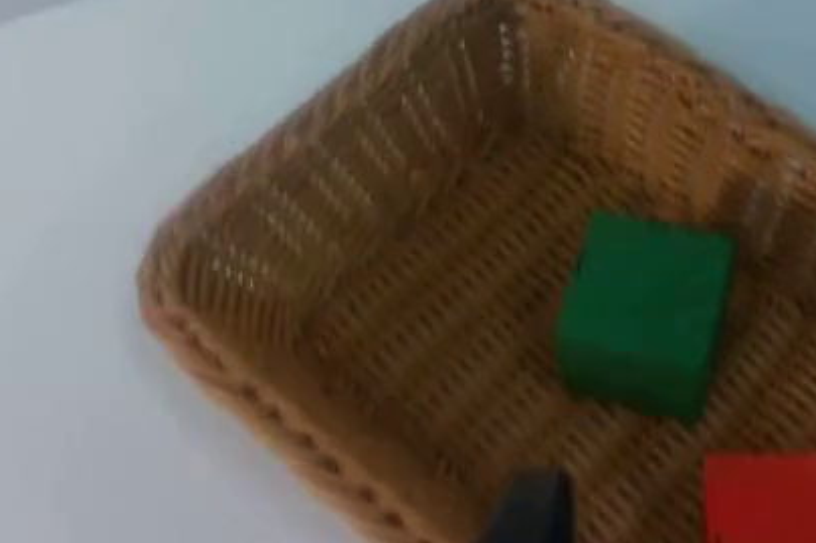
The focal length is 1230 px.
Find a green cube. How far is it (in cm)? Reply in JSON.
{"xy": [643, 309], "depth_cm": 39.0}
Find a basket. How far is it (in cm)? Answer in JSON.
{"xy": [360, 285], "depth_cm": 45.6}
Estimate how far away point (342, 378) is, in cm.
43.6
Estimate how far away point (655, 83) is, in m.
0.444
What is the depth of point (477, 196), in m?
0.476
